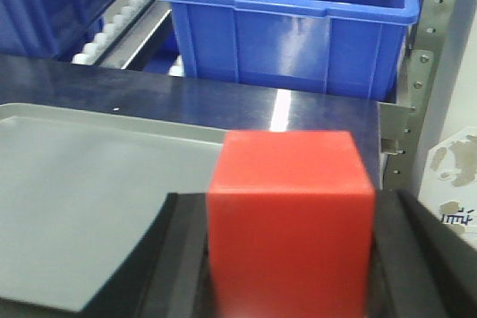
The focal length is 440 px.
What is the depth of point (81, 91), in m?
0.618
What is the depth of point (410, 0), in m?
0.588
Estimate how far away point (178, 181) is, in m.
0.467
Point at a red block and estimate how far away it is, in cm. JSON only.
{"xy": [291, 193], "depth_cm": 8.4}
